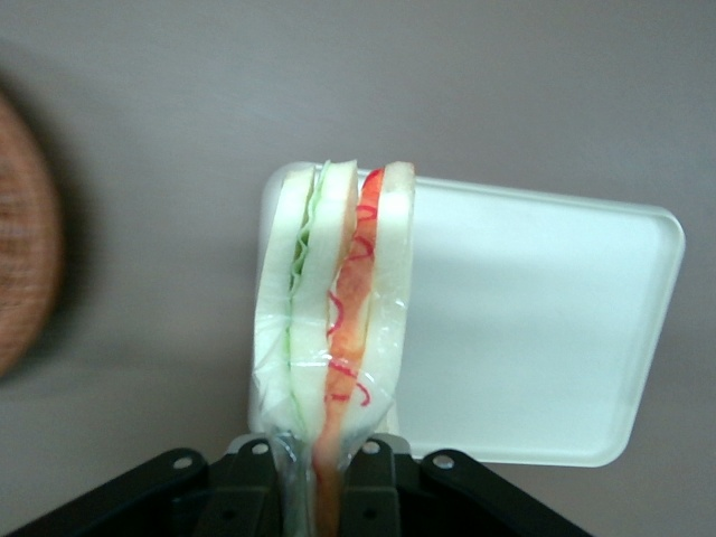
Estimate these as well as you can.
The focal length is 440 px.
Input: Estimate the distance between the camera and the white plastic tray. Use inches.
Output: 15.9
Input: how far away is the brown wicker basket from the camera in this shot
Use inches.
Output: 11.8
